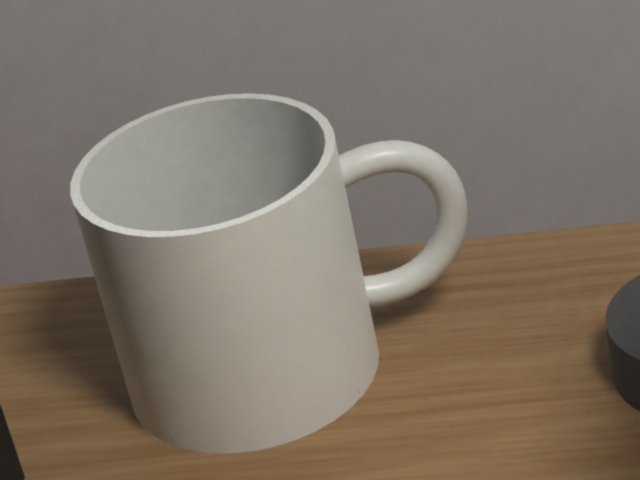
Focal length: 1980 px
<question>Let me know the depth of the spot at pixel column 306, row 240. (Unit: cm) No need to be exact. Say it as you would aloud.</question>
<answer>fifty-eight centimetres</answer>
<question>Distance from camera to the spot at pixel column 165, row 207: does it exceed 100 centimetres? Return a boolean.</question>
<answer>false</answer>
<question>Do you think the spot at pixel column 10, row 223 or the spot at pixel column 184, row 287 is closer to the camera?</question>
<answer>the spot at pixel column 184, row 287</answer>
<question>Measure how far the spot at pixel column 165, row 207 and the spot at pixel column 306, row 240 are from each other. (Unit: cm) No need to be exact. Say it as you would aloud.</question>
<answer>eight centimetres</answer>
<question>What is the true 3D distance from the spot at pixel column 197, row 105 to the mug at pixel column 251, row 285 in cm? No need to be exact. Say it as you would aloud.</question>
<answer>eight centimetres</answer>
<question>Distance of the mug at pixel column 251, row 285 from the lens in cm? No need to be exact. Say it as you would aloud.</question>
<answer>fifty-eight centimetres</answer>
